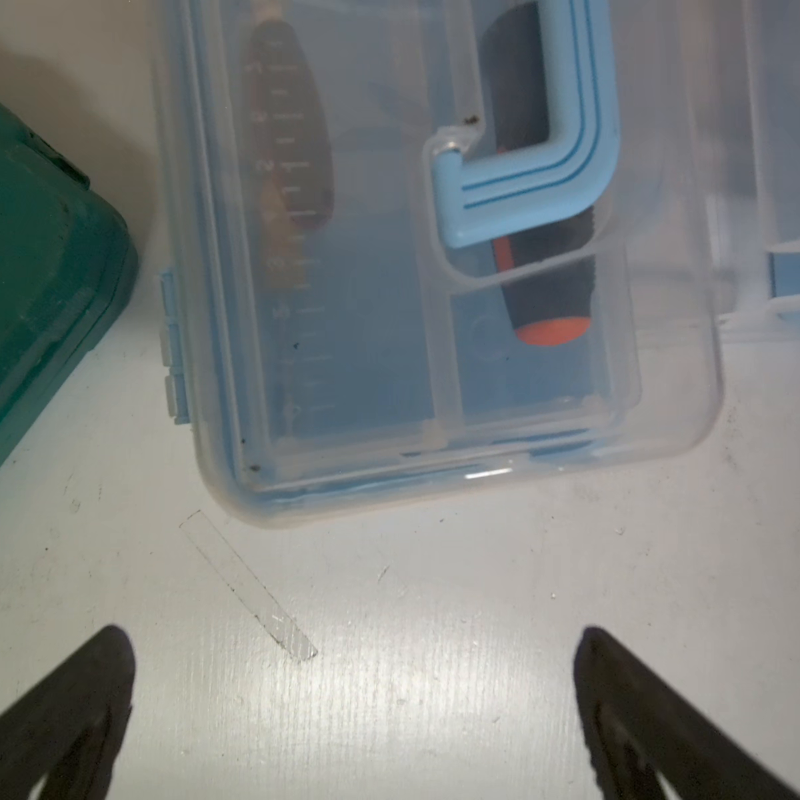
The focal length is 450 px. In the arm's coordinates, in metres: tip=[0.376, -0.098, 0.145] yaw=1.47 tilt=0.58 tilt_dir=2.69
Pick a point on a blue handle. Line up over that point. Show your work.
Blue handle: at (519, 190)
Spot straight below the gripper: (298, 522)
Gap right in the picture ≈ 0.044 m
Gap up in the picture ≈ 0.100 m
Picture right, in the arm's axes = (cos(yaw), sin(yaw)) = (cos(1.47), sin(1.47)) = (0.101, 0.995)
Picture up, in the arm's axes = (-sin(yaw), cos(yaw)) = (-0.995, 0.101)
Move = gap right × picture right + gap up × picture up = 0.044 × (0.101, 0.995) + 0.100 × (-0.995, 0.101) = (-0.095, 0.054) m
Goal = tip + move = (0.376, -0.098) + (-0.095, 0.054) = (0.281, -0.044) m
Distance to move = √((-0.095)² + 0.054²) = 0.109 m
Lined up before moving (within 0.02 m)? 0.109 ≥ 0.02, so no
